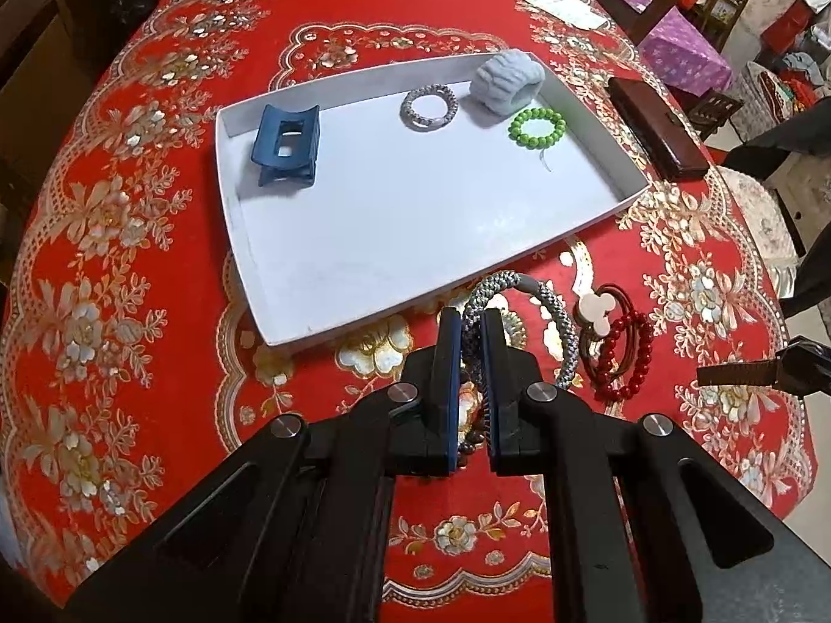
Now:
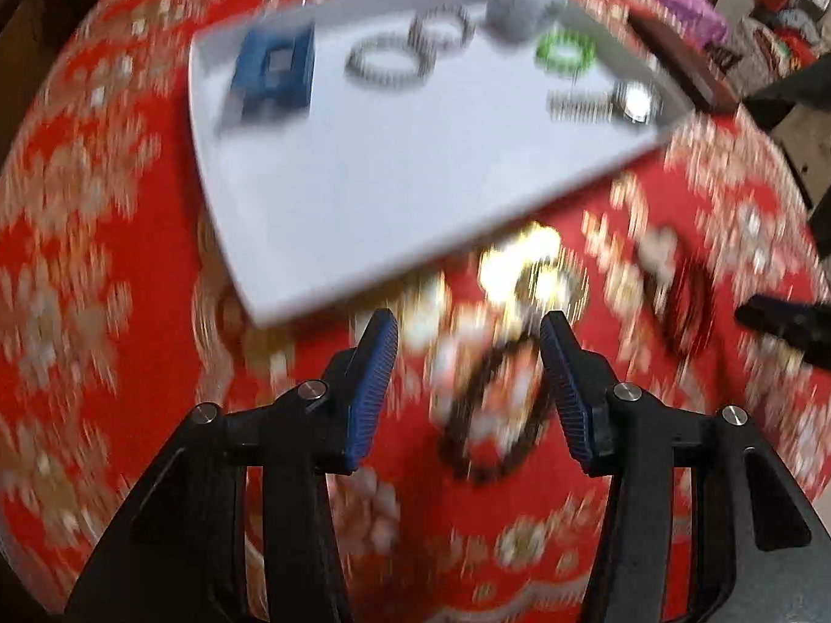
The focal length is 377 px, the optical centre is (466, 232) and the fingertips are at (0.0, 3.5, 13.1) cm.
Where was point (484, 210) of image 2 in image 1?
[450, 270]
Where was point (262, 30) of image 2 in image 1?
[276, 108]
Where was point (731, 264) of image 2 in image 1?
[675, 319]
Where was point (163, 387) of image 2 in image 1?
[189, 387]
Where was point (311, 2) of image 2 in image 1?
[321, 66]
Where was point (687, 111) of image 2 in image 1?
[649, 180]
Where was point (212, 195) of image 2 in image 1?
[234, 245]
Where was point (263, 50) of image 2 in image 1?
[278, 124]
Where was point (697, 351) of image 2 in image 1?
[629, 393]
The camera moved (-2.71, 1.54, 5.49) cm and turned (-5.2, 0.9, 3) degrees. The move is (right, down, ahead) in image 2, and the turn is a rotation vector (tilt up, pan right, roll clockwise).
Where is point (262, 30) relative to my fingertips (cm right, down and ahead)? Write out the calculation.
In image 1: (276, 108)
Lens distortion: too large to triangulate
Depth ~ 21.1 cm
Right of the camera ~ -14.5 cm
Down from the camera ~ -14.4 cm
Offset = (right, down, depth) - fingertips = (-14.5, -14.4, 21.1) - (0.0, 3.5, 13.1) = (-14.5, -17.9, 8.0) cm
Between the fingers? no
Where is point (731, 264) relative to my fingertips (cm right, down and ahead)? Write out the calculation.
In image 1: (675, 319)
Lens distortion: too large to triangulate
Depth ~ 24.7 cm
Right of the camera ~ 21.2 cm
Down from the camera ~ 2.6 cm
Offset = (right, down, depth) - fingertips = (21.2, 2.6, 24.7) - (0.0, 3.5, 13.1) = (21.2, -0.9, 11.6) cm
Between the fingers? no
